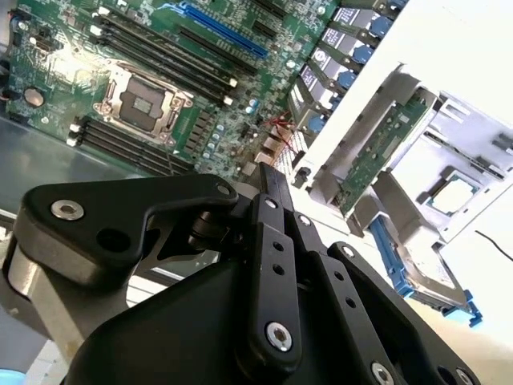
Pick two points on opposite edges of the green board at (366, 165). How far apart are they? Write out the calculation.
True span ≈ 14.8 cm
Edges: (338, 203), (419, 97)
Span in the image = sqrt((419 - 338)^2 + (203 - 97)^2) = 133 px
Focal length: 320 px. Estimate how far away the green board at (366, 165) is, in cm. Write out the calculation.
Distance from the camera = focal length * true span / span in the image = 320 * 14.8 / 133 = 35.6 cm
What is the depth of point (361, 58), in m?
0.227
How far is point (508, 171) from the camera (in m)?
0.436
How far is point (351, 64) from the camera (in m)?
0.237
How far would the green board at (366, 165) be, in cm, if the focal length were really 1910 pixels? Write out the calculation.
Distance from the camera = focal length * true span / span in the image = 1910 * 14.8 / 133 = 212.5 cm
